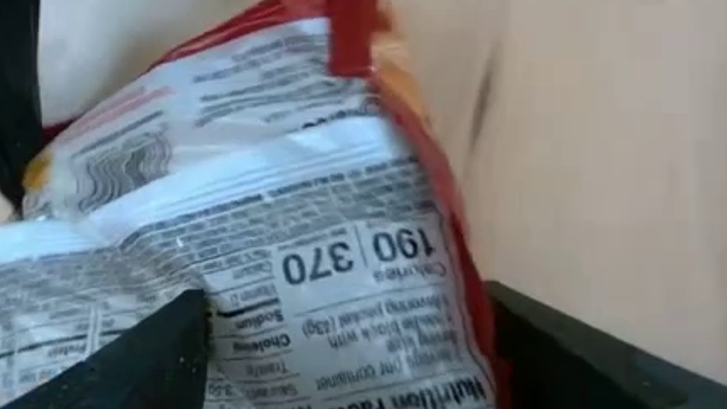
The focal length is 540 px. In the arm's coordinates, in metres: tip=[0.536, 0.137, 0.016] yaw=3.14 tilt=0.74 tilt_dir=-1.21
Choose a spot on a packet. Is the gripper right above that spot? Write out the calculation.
Packet: at (249, 295)
Going straight down, the gripper lands at: (338, 320)
Error right in the image ≈ -0.013 m
Error up in the image ≈ 0.003 m
Image right, in the arm's axes = (cos(yaw), sin(yaw)) = (cos(3.14), sin(3.14)) = (-1.000, 0.002)
Image up, in the arm's axes = (-sin(yaw), cos(yaw)) = (-0.002, -1.000)
Move = error right × image right + error up × image up = -0.013 × (-1.000, 0.002) + 0.003 × (-0.002, -1.000) = (0.013, -0.003) m
Goal = tip + move = (0.536, 0.137) + (0.013, -0.003) = (0.549, 0.134) m
Length of the move = √(0.013² + (-0.003)²) = 0.013 m
Lined up (within 0.02 m)? 0.013 < 0.02, so yes
